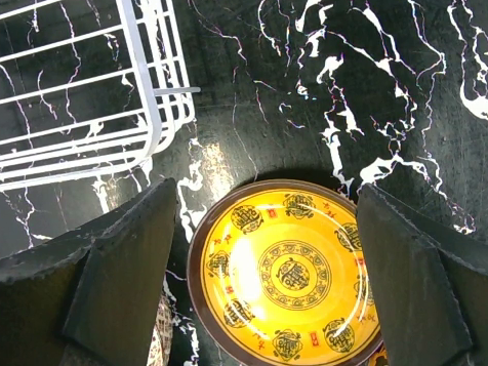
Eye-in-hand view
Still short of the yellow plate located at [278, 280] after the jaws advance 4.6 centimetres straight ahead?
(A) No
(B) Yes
(A)
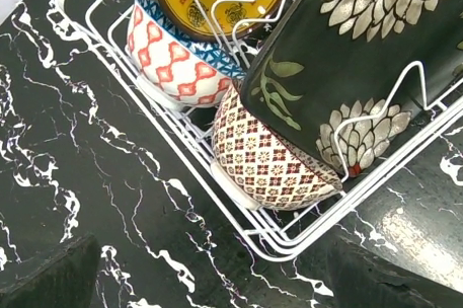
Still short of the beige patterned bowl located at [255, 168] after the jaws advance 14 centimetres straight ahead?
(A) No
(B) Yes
(A)
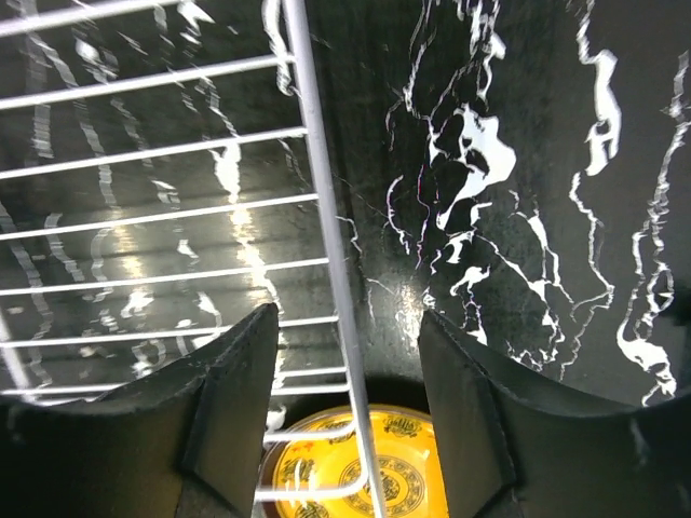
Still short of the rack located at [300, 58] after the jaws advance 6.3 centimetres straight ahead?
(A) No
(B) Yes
(B)
